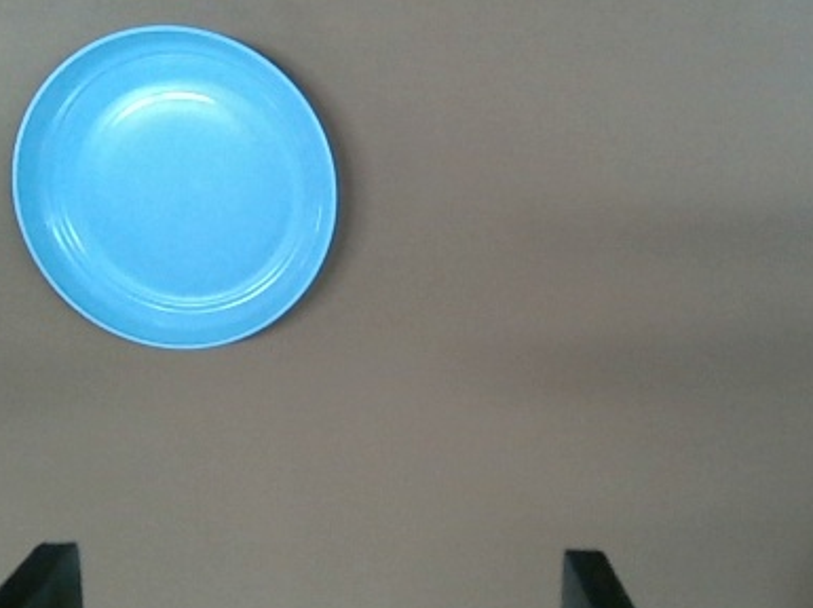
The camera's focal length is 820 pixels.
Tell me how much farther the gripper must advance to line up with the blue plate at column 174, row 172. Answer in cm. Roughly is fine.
Roughly 36 cm ahead of the tips.

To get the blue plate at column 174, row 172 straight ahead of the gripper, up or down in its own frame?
It's up in the gripper's frame.

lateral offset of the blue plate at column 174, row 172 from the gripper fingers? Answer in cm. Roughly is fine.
Best guess: 12 cm left.

